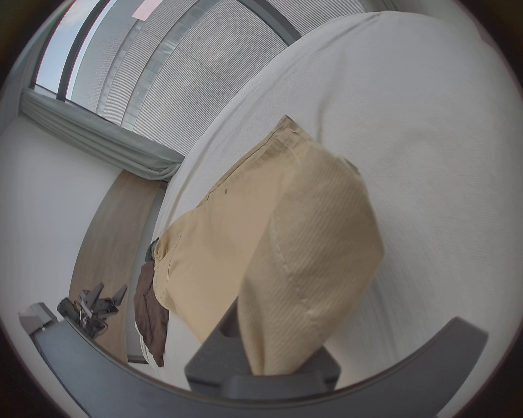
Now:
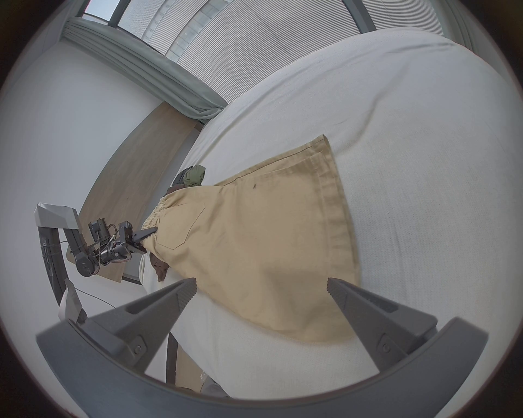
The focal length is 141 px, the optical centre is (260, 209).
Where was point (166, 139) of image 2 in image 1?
[133, 208]
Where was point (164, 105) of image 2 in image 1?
[124, 173]
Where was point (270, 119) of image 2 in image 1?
[213, 175]
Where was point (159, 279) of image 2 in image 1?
[158, 367]
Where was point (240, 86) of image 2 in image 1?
[192, 136]
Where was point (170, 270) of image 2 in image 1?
[164, 358]
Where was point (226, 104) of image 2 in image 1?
[183, 156]
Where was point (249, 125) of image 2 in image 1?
[197, 185]
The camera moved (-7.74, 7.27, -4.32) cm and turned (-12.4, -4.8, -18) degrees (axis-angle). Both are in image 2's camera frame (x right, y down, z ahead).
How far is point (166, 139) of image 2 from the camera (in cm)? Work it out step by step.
Match in image 1: (133, 208)
Lens distortion: too large to triangulate
Depth ≈ 93.8 cm
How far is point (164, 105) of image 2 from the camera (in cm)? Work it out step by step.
Match in image 1: (124, 173)
Lens distortion: too large to triangulate
Depth ≈ 93.7 cm
